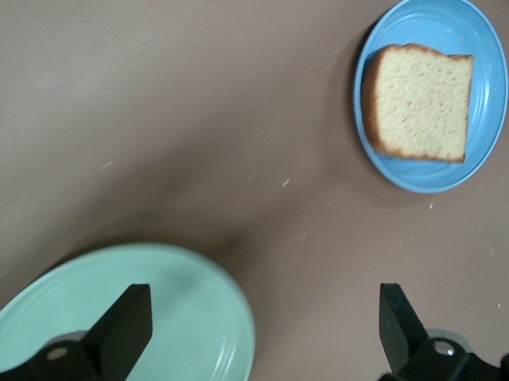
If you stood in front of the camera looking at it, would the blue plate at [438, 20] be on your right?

no

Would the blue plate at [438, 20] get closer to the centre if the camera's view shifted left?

no

